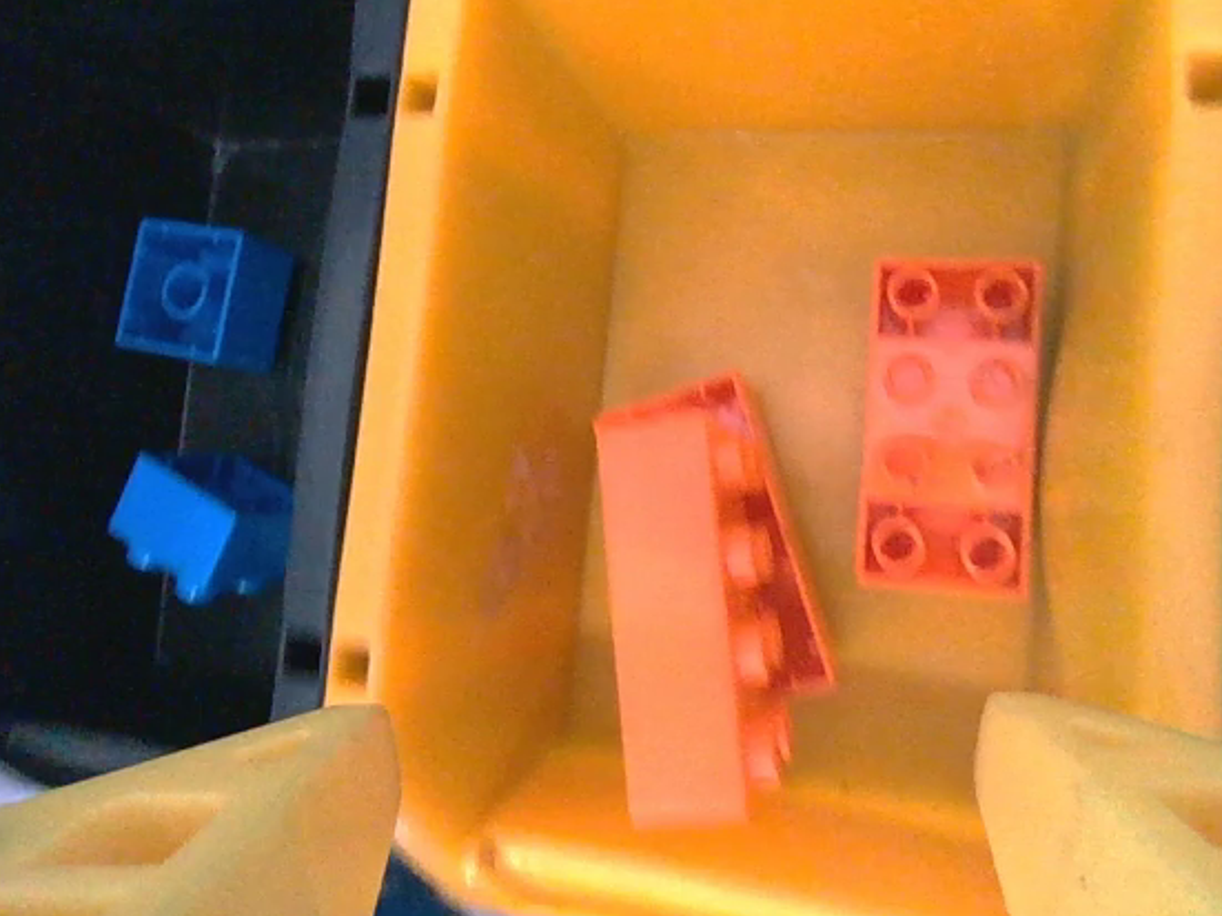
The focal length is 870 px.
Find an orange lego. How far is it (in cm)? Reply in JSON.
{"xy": [952, 362], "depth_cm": 17.0}
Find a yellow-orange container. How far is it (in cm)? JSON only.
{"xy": [690, 100], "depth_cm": 18.5}
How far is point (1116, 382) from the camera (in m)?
0.123
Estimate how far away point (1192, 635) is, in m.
0.102
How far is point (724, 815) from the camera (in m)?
0.134
